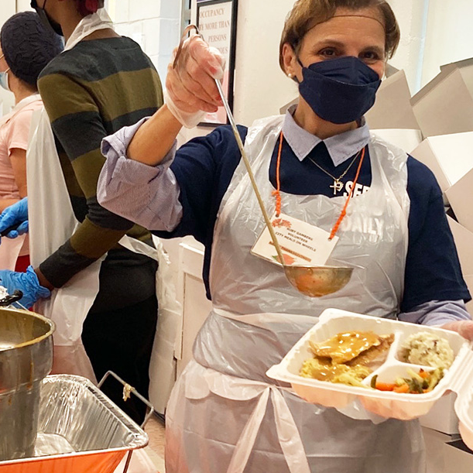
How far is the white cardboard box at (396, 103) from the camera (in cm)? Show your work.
Edge pixels: (398, 70), (398, 128)
Physical size ≈ 16.6 cm
Apparent size = 128 - 70 = 58 px
Focal length ≈ 770 px
Distance from the camera = focal length · physical size / apparent size = 770 · 16.6 / 58 = 220.4 cm
